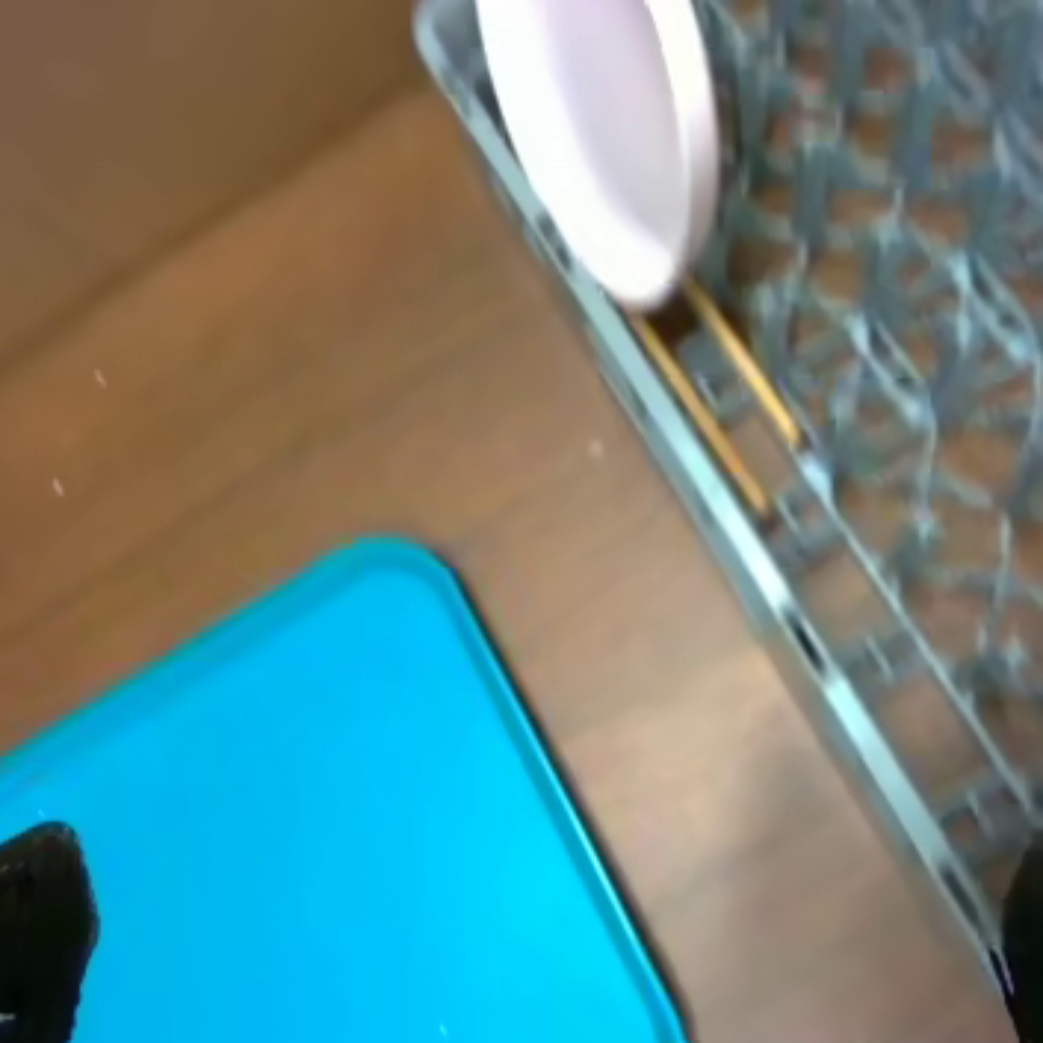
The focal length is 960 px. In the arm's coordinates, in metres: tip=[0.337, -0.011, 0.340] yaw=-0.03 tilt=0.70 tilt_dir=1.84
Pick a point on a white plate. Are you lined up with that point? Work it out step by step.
White plate: pixel (595, 60)
Going straight down, the gripper lands at: (733, 784)
Gap right in the picture ≈ -0.039 m
Gap up in the picture ≈ 0.293 m
Picture right, in the arm's axes = (cos(yaw), sin(yaw)) = (cos(-0.03), sin(-0.03)) = (1.000, -0.030)
Picture up, in the arm's axes = (-sin(yaw), cos(yaw)) = (0.030, 1.000)
Move = gap right × picture right + gap up × picture up = -0.039 × (1.000, -0.030) + 0.293 × (0.030, 1.000) = (-0.030, 0.294) m
Target = tip + move = (0.337, -0.011) + (-0.030, 0.294) = (0.307, 0.283) m
Distance to move = √((-0.030)² + 0.294²) = 0.296 m
Lined up (within 0.02 m)? 0.296 ≥ 0.02, so no
